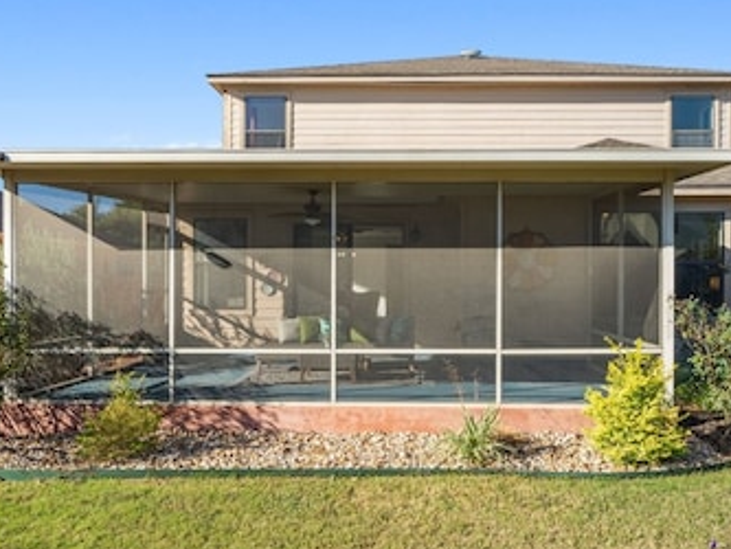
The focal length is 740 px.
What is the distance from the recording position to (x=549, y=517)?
5.35 metres

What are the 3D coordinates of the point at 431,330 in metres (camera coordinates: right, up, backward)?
(0.69, -0.58, -7.55)

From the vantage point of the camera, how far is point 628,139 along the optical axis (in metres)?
14.4

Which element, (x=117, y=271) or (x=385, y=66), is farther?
(x=385, y=66)

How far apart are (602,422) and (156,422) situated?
13.6 feet

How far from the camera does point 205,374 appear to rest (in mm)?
7738

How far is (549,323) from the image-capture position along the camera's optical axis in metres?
7.50

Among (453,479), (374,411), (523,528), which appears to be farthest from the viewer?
(374,411)

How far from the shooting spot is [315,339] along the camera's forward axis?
767 cm

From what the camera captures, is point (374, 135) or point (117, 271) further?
point (374, 135)

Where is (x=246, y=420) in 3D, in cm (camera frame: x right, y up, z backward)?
(-121, -151, -755)

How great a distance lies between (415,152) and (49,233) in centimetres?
398

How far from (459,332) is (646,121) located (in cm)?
902

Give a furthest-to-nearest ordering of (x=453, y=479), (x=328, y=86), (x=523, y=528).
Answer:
1. (x=328, y=86)
2. (x=453, y=479)
3. (x=523, y=528)

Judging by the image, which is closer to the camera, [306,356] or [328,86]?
[306,356]

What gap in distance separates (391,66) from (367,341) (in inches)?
364

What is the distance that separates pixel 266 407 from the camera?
24.7 feet

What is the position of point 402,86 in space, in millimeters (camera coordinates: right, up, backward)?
(757, 3692, -14713)

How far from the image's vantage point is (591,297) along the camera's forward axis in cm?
744

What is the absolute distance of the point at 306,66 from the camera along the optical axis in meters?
15.4

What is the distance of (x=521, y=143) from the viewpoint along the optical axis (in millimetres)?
14547

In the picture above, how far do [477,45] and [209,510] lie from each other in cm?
1431

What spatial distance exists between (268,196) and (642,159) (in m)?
3.69
